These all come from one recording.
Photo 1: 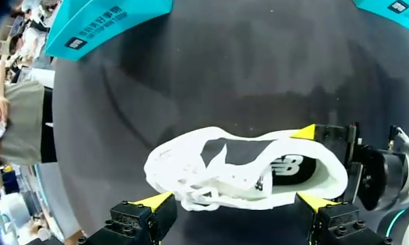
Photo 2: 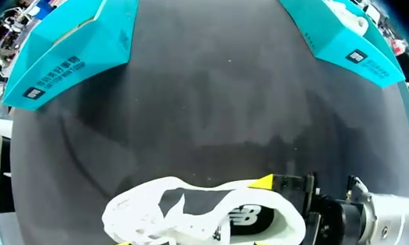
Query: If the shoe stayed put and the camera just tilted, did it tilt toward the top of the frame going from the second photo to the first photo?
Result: no
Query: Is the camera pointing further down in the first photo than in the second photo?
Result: yes
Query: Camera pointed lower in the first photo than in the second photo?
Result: yes
